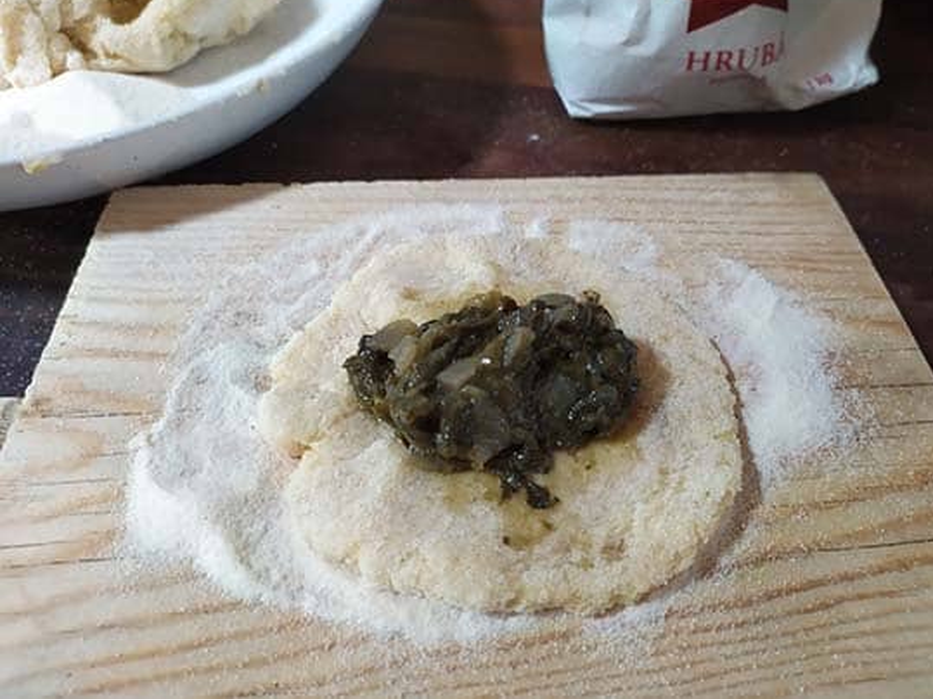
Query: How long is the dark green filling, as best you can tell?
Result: about 8.2 centimeters
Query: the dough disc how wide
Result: about 14.0 centimeters
